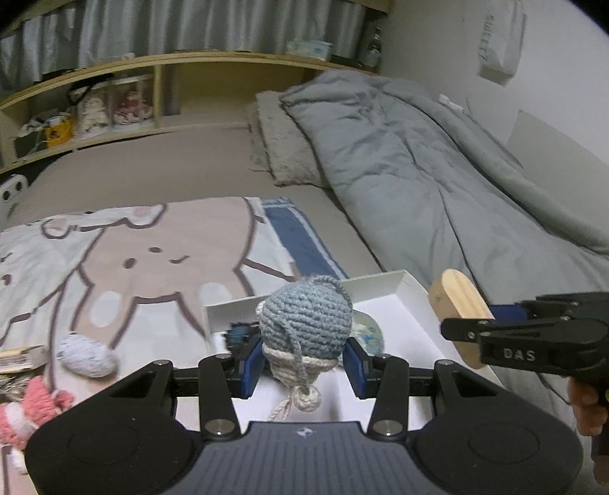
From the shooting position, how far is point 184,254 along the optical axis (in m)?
0.440

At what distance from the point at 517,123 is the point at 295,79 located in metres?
0.973

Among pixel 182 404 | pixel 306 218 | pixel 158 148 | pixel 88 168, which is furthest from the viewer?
pixel 158 148

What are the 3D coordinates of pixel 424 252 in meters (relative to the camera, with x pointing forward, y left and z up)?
(0.458, -0.209, 0.043)

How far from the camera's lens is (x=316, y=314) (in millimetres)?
132

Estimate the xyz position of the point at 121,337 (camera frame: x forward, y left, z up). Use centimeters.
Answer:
(31.0, 23.7, -7.8)

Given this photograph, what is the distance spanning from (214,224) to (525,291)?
1.768 ft

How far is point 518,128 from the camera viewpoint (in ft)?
2.047

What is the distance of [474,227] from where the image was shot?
1.403 ft

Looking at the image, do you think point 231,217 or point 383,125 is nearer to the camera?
point 231,217

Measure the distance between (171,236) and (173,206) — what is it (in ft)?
0.302

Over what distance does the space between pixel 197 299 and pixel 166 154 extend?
60.7cm

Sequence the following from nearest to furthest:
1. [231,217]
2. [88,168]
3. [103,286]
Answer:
[103,286] → [231,217] → [88,168]

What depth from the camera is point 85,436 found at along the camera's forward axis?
0.146 feet

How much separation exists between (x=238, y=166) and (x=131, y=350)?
62.0 centimetres

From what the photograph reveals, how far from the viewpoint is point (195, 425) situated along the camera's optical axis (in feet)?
0.836

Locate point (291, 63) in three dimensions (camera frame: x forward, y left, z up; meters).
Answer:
(0.827, 0.043, 0.791)

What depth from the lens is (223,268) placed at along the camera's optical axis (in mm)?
430

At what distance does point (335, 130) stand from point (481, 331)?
0.615m

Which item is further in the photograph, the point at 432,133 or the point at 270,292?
the point at 432,133

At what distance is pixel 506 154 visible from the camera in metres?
0.646

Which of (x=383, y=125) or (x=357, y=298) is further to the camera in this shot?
(x=383, y=125)

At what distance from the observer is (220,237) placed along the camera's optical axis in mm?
475
